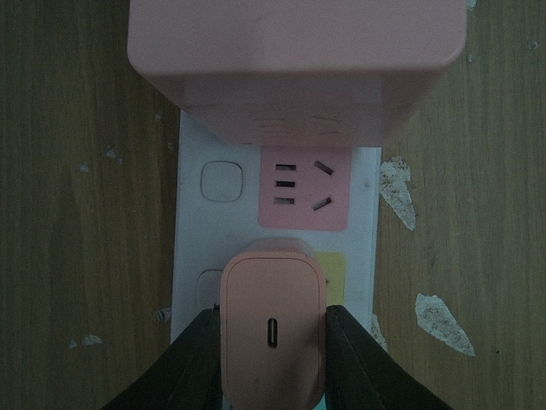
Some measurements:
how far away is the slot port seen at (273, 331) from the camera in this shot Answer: 86 millimeters.
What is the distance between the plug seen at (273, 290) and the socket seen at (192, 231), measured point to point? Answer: 54 millimeters.
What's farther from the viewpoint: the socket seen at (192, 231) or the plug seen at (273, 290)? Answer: The socket.
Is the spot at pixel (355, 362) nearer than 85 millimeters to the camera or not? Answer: Yes.
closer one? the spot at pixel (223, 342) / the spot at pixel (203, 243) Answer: The spot at pixel (223, 342).
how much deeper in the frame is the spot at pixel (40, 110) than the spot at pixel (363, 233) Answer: 37 millimeters.
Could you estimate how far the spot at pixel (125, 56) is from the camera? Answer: 159 millimeters.
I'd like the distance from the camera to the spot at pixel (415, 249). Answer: 153 millimeters.
